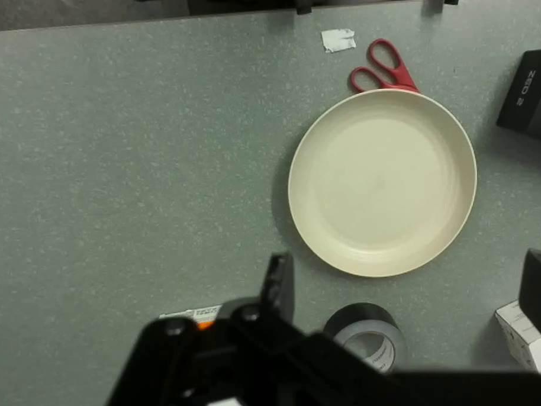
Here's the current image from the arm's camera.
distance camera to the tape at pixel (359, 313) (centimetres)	61
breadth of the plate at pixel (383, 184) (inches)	10
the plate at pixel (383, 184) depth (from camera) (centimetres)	60
